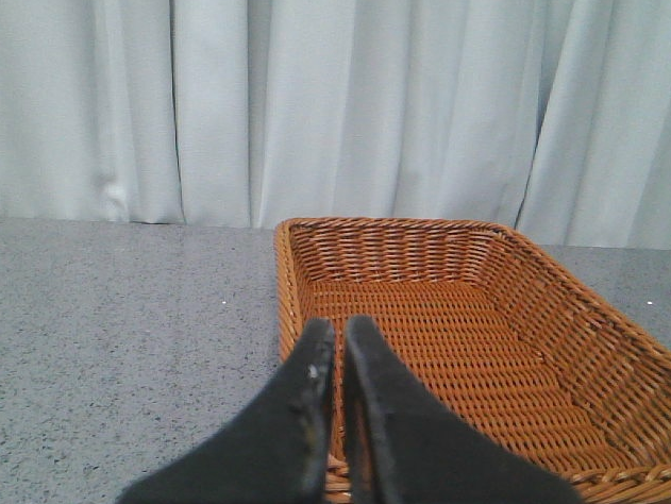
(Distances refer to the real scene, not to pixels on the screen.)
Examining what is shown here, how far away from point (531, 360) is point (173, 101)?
45.5 centimetres

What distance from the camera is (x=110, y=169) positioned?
0.616 m

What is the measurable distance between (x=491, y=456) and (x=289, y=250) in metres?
0.375

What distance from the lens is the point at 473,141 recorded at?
619 mm

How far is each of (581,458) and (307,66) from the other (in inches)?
18.09

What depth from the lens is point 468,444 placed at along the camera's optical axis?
6.6 centimetres

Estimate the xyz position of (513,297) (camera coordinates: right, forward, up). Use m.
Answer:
(0.158, 0.471, -0.040)

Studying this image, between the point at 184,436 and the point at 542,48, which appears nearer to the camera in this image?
the point at 184,436

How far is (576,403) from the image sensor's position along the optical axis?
1.200 ft

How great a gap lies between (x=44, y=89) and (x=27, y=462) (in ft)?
1.411

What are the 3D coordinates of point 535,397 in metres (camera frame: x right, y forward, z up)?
(0.137, 0.366, -0.099)

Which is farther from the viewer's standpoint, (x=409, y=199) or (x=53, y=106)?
(x=409, y=199)

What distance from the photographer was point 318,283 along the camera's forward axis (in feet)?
1.641

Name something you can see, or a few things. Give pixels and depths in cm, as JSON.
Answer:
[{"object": "brown wicker basket", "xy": [443, 348], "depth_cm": 41.5}, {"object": "pale curtain", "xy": [337, 102], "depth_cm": 60.1}]

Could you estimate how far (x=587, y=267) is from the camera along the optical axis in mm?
641

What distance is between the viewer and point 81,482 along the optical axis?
0.288 meters

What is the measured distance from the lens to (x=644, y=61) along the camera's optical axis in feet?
2.096

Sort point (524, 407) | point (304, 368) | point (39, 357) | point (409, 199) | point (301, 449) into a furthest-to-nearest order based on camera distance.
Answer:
1. point (409, 199)
2. point (39, 357)
3. point (524, 407)
4. point (304, 368)
5. point (301, 449)
